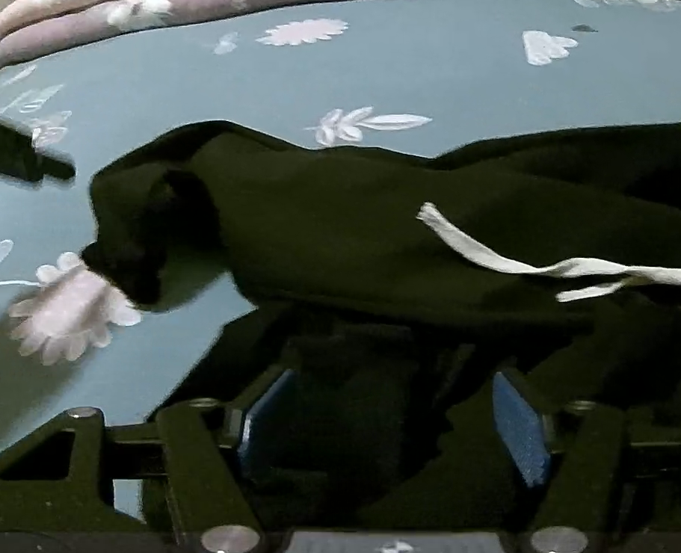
**Question:** How far is the spot at pixel column 208, row 314 from the spot at pixel column 230, row 513 in meters? Round it.
**Answer:** 0.30 m

**Question:** Is the spot at pixel column 549, row 7 or the spot at pixel column 54, row 213 the nearer one?
**Answer:** the spot at pixel column 54, row 213

**Question:** Between the spot at pixel column 502, row 32 and the spot at pixel column 10, row 26, which is further from where the shot was taken?
**Answer:** the spot at pixel column 10, row 26

**Question:** is the spot at pixel column 230, row 513 further away than 0.03 m from cam
**Answer:** yes

**Question:** Please report the distance between the lens and the spot at pixel column 208, row 314. (in meters) Round it.
**Answer:** 0.36 m

**Question:** What distance is the spot at pixel column 537, row 286 from the camera at in meters? Round it.
**Answer:** 0.27 m

**Question:** Estimate the distance that separates the spot at pixel column 10, row 26 and the spot at pixel column 537, row 286. (in meters) Round it.
**Answer:** 1.65 m

